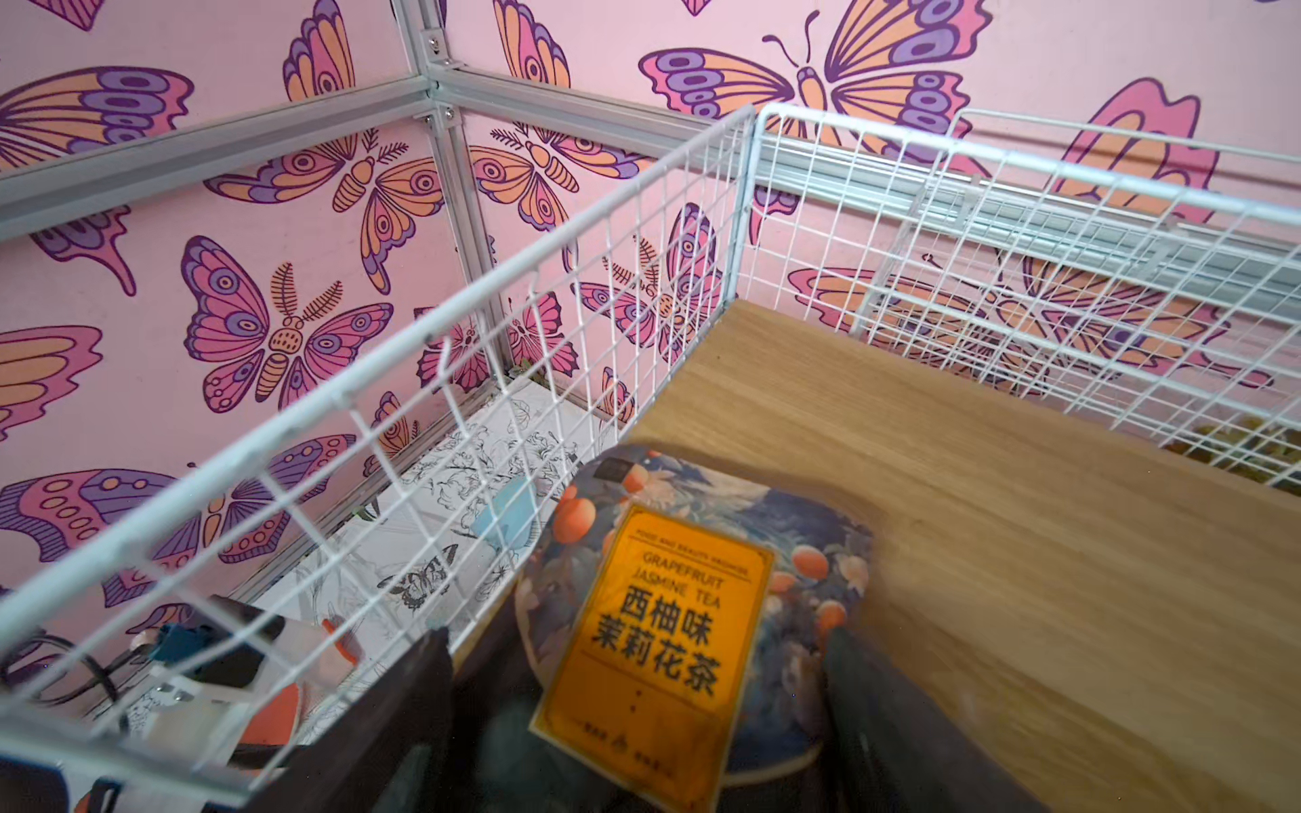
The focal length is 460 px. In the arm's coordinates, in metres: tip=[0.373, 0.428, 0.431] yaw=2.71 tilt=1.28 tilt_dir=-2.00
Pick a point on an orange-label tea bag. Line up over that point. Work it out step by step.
Orange-label tea bag: at (668, 634)
Going straight down, the gripper lands at: (642, 659)
Gap right in the image ≈ 0.006 m
Gap up in the image ≈ 0.004 m
Image right, in the arm's axes = (cos(yaw), sin(yaw)) = (cos(2.71), sin(2.71)) = (-0.908, 0.418)
Image up, in the arm's axes = (-sin(yaw), cos(yaw)) = (-0.418, -0.908)
Move = gap right · image right + gap up · image up = 0.006 · (-0.908, 0.418) + 0.004 · (-0.418, -0.908) = (-0.007, -0.001) m
Target = tip + move = (0.373, 0.428) + (-0.007, -0.001) = (0.366, 0.427) m
Distance to move = √((-0.007)² + (-0.001)²) = 0.007 m
Lined up to begin with (within 0.02 m)? 0.007 < 0.02, so yes
